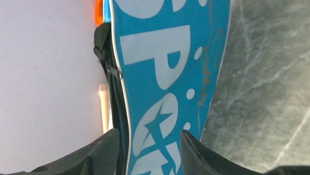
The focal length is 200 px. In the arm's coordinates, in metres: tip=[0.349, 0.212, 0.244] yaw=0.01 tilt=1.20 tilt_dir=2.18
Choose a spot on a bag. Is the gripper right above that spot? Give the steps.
Bag: pixel (164, 90)
Spot straight below the gripper: (283, 120)
Offset right in the image ≈ -0.081 m
Offset up in the image ≈ 0.041 m
Image right, in the arm's axes = (cos(yaw), sin(yaw)) = (cos(0.01), sin(0.01)) = (1.000, 0.010)
Image up, in the arm's axes = (-sin(yaw), cos(yaw)) = (-0.010, 1.000)
Move = offset right · image right + offset up · image up = -0.081 · (1.000, 0.010) + 0.041 · (-0.010, 1.000) = (-0.081, 0.040) m
Target = tip + move = (0.349, 0.212) + (-0.081, 0.040) = (0.268, 0.252) m
Distance to move = √((-0.081)² + 0.040²) = 0.090 m
Lined up (within 0.02 m)? 0.090 ≥ 0.02, so no
